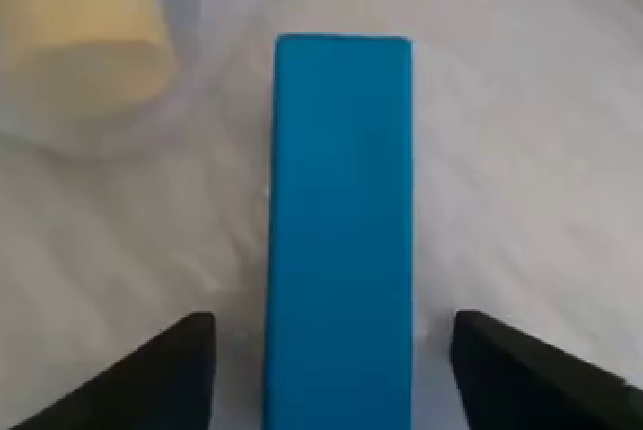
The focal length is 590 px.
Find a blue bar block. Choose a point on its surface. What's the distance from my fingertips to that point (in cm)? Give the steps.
Where the fingertips would meet: at (332, 353), depth: about 10.9 cm
Blue bar block: at (340, 252), depth: about 9.3 cm
Forward = object depth - fingertip depth = 9.3 - 10.9 = -1.6 cm
Right of the fingertips: about 0.0 cm
Down from the fingertips: about -1.9 cm
Total distance = sqrt(forward^2 + right^2 + down^2) = sqrt((-1.6)^2 + 0.0^2 + (-1.9)^2) = 2.5 cm
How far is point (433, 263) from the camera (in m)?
0.107
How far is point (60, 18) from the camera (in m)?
0.086
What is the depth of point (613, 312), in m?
0.105
